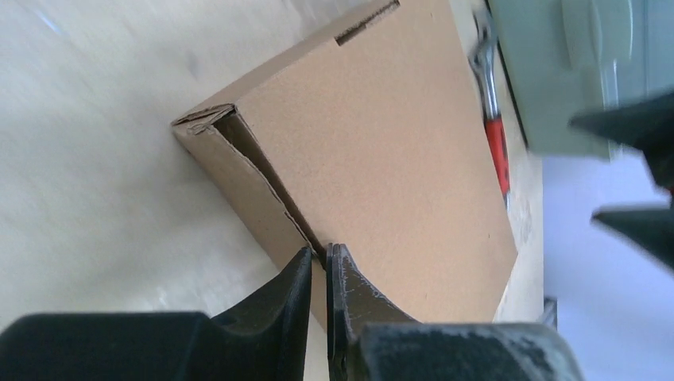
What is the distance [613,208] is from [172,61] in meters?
0.272

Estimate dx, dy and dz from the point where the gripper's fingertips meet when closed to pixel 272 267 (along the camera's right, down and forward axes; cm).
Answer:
(-3.4, 1.9, 5.4)

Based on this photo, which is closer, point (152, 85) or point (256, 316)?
point (256, 316)

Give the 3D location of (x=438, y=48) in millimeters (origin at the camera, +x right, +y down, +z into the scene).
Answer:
(61, -93, 217)

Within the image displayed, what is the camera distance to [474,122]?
0.254 m

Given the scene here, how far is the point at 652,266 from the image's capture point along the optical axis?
573 millimetres

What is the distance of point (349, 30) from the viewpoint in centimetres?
17.0

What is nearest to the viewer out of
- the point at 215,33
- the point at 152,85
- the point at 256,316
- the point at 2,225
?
the point at 256,316

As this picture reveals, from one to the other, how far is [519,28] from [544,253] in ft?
1.524

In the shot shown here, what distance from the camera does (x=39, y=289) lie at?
0.127m

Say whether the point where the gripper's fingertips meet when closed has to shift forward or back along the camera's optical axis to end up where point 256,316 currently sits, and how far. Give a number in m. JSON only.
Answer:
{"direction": "back", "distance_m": 0.071}

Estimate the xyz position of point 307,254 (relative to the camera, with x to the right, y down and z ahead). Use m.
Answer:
(-0.014, 0.024, 0.134)

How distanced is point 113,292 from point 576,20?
47.7 centimetres

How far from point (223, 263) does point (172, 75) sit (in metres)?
0.097

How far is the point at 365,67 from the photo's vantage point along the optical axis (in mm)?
169

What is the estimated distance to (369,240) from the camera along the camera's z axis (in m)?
0.168

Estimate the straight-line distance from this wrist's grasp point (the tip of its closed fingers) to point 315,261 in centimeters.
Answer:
0.8

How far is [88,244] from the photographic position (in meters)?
0.138

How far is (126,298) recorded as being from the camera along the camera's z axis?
148 mm

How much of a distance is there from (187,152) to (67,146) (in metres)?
0.047

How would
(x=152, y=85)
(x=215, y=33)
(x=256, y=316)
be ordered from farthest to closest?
(x=215, y=33)
(x=152, y=85)
(x=256, y=316)

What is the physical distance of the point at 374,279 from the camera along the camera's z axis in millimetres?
171

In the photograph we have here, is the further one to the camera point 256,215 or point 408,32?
point 408,32

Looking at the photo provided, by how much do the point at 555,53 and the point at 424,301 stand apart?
37.6 cm

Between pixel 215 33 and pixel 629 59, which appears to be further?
pixel 629 59

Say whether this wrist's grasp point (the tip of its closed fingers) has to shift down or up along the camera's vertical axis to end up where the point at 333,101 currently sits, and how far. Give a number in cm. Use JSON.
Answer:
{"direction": "up", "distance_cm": 6.6}

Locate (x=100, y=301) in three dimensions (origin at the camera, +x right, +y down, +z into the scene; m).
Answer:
(-0.101, 0.045, 0.141)
